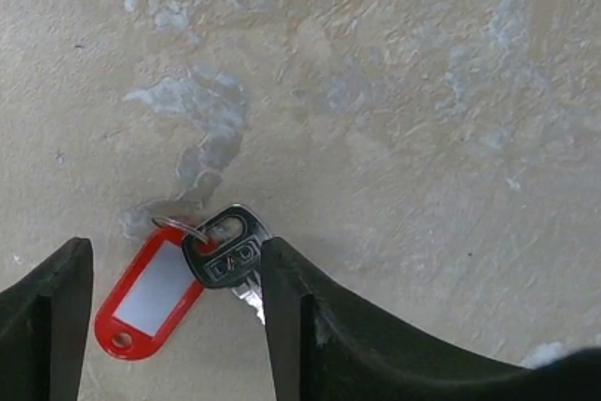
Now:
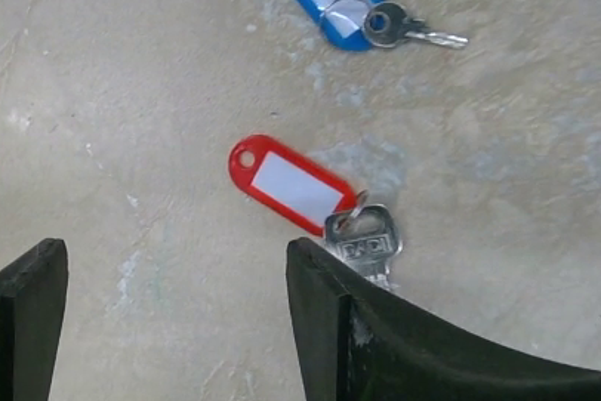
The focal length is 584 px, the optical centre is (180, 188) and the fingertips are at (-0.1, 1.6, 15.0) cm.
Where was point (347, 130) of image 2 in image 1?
[172, 62]
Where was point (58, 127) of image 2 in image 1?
out of view
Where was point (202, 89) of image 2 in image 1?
out of view
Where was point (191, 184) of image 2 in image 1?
out of view
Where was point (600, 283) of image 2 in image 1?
[467, 218]
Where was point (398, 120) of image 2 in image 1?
[234, 44]
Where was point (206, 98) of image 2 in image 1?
out of view
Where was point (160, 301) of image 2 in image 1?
out of view
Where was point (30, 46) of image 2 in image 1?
out of view
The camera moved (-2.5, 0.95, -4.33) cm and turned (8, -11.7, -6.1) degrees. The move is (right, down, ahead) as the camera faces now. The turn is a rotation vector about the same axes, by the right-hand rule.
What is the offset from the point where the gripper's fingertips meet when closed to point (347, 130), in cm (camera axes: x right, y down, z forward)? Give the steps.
Match in image 1: (172, 62)
Lens distortion: small
With the camera's turn undone = (172, 62) rotated by (-8, 11.7, 6.1) degrees = (301, 150)
Shift in x = 301 - 347 = -46 px
Pixels from centre = 301 - 180 = 121 px
Depth = (focal length * move right - pixels from centre * move ahead) / shift = (584 * (-2.5) - 121 * (-4.33)) / (-46) = (-1460 - (-523.93)) / (-46) = -936.07 / (-46) = 20.3 cm
Right of the camera = (x - centre x) * depth / focal length = (347 - 180) * 20.3 / 584 = 5.8 cm
Down from the camera = (y - centre y) * depth / focal length = (130 - 188) * 20.3 / 584 = -2.0 cm
From the fingertips = (right, down, depth) - fingertips = (5.8, -2.0, 20.3) - (-0.1, 1.6, 15.0) = (5.9, -3.6, 5.3) cm
If I closed now, would that point be between the fingertips? no
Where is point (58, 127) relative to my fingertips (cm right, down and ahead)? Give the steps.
Match in image 1: out of view, so can't triangulate
Estimated depth ≈ 23.5 cm
Right of the camera = (x - centre x) * depth / focal length = (58 - 180) * 23.5 / 584 = -4.9 cm
Down from the camera = (y - centre y) * depth / focal length = (127 - 188) * 23.5 / 584 = -2.5 cm
From the fingertips = (right, down, depth) - fingertips = (-4.9, -2.5, 23.5) - (-0.1, 1.6, 15.0) = (-4.8, -4.1, 8.5) cm
If I closed now, would that point be between the fingertips? no
